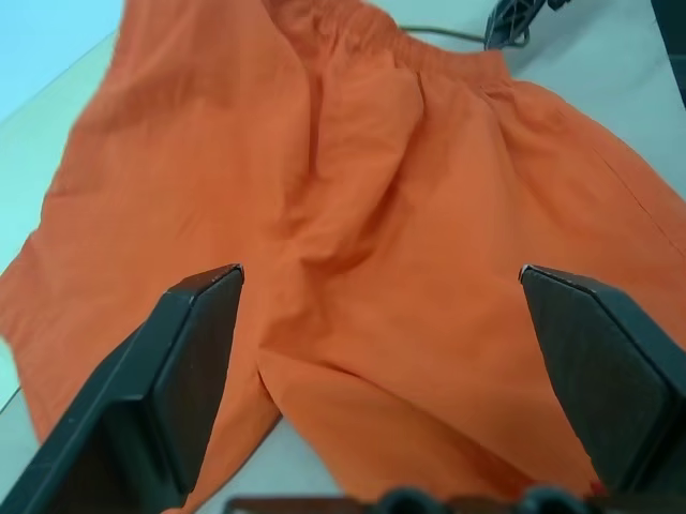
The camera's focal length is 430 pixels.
the spot at pixel (596, 160) depth (from camera): 24.2cm
farther from camera (the spot at pixel (457, 457) vs the spot at pixel (351, 261)): the spot at pixel (351, 261)
the spot at pixel (128, 462)-the spot at pixel (352, 326) closer to camera: the spot at pixel (128, 462)
the spot at pixel (277, 245) distance to camera: 23.8cm
the spot at pixel (404, 135) camera range: 24.1cm
